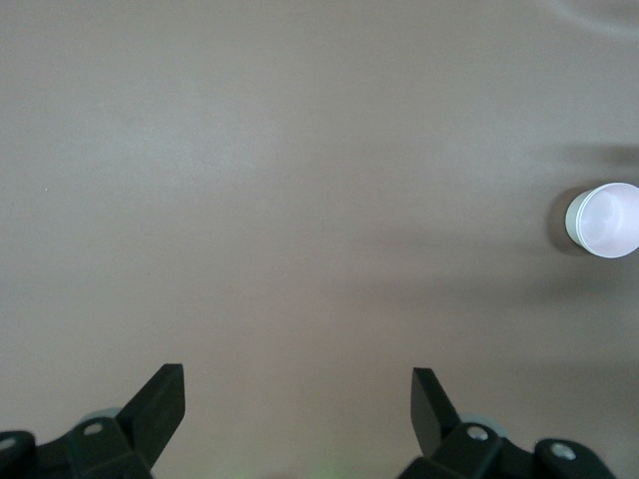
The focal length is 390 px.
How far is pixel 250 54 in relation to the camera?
600mm

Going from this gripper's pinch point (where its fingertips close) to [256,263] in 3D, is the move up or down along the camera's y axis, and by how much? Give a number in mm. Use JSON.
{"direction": "up", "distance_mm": 29}

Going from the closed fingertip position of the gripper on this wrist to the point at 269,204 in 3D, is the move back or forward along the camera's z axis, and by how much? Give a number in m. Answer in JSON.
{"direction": "forward", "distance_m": 0.469}

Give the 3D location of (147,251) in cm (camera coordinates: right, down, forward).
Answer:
(-29.0, 1.4, 63.9)

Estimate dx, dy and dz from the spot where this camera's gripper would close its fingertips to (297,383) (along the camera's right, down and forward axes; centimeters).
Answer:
(-3.5, 18.4, 51.4)

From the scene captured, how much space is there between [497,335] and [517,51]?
47.4 cm

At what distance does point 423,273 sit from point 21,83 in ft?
2.323

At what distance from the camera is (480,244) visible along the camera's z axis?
0.655 metres

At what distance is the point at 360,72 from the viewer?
610 millimetres

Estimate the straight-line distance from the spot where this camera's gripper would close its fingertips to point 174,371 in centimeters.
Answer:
5.2

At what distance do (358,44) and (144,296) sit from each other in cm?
54.0

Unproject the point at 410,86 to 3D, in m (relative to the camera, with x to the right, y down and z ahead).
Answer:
(0.141, -0.252, 0.615)

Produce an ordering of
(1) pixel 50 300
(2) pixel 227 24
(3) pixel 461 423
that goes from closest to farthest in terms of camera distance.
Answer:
(3) pixel 461 423, (2) pixel 227 24, (1) pixel 50 300

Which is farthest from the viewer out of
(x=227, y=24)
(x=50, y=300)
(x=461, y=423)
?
(x=50, y=300)

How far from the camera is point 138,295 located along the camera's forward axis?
648 mm

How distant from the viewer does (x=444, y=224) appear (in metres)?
0.648

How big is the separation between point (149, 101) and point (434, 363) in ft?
2.119

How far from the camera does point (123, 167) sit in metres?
0.618

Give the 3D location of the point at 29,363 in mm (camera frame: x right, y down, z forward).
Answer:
(-503, 206, 658)

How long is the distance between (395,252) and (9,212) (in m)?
0.635

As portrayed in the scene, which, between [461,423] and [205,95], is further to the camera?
[205,95]

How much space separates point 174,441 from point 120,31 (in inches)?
27.14

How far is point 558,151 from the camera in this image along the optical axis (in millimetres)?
637

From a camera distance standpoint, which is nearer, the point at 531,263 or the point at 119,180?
the point at 119,180

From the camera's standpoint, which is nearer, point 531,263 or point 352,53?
point 352,53

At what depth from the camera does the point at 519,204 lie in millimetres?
647

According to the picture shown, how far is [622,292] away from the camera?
674mm
